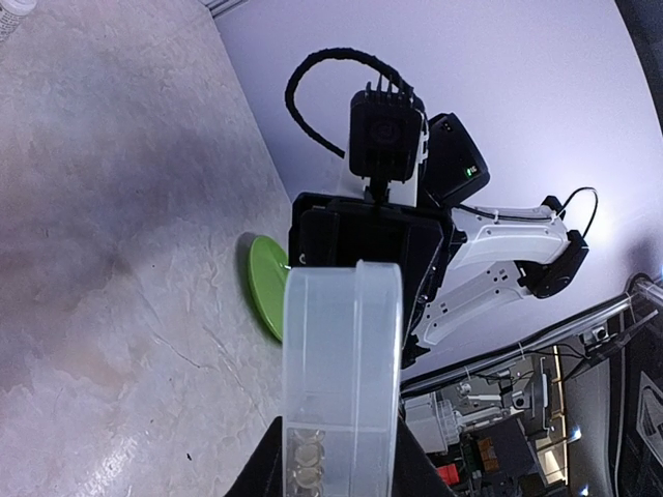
pixel column 354, row 15 depth (from camera):
26.5 in
distance from camera to pixel column 248, row 332:
14.6 in
range to the box @ column 342, row 353:
2.5 in
true distance pixel column 633, row 225 to the box @ column 342, row 353:
38.8 in
pixel column 148, row 116 depth from viewpoint:
12.8 in
depth reading for pixel column 633, row 225:
27.5 in
pixel column 375, row 444-pixel column 332, row 234 closer to camera:
pixel column 375, row 444
